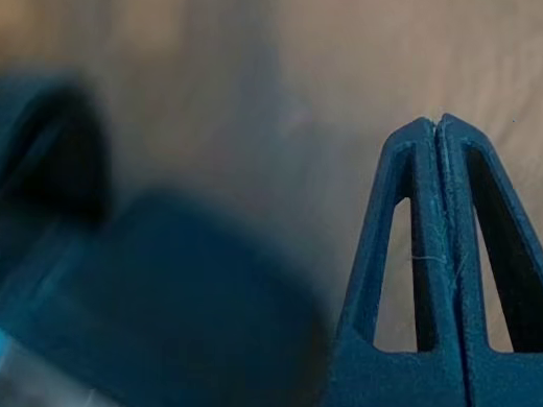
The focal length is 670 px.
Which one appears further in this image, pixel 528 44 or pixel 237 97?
pixel 237 97

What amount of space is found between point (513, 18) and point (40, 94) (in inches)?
12.67

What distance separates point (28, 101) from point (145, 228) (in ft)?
0.387

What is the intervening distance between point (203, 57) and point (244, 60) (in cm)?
3.3

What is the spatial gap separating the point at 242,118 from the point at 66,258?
0.185 metres

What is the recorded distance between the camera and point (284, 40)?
463mm

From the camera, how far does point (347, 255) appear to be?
1.850ft

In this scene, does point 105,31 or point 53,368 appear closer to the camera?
point 53,368

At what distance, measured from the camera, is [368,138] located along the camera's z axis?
0.487 meters

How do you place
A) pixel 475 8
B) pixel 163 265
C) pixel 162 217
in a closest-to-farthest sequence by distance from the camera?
1. pixel 475 8
2. pixel 163 265
3. pixel 162 217

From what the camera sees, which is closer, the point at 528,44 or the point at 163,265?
the point at 528,44

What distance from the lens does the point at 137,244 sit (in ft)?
1.636

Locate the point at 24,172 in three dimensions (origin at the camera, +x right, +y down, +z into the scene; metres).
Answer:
(-0.161, -0.021, 0.480)

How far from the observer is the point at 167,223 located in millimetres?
532

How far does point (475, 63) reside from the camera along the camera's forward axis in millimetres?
420

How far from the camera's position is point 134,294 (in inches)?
15.94

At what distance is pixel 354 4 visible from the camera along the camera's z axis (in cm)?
42.7

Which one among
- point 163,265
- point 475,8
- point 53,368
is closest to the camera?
point 53,368

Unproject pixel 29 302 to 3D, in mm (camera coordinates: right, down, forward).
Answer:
(-117, 49, 361)

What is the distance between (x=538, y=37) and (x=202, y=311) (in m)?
0.278

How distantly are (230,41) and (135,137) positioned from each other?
135 millimetres

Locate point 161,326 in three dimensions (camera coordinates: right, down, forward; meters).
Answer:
(-0.062, 0.071, 0.410)

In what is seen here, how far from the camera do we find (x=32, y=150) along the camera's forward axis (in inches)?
19.10
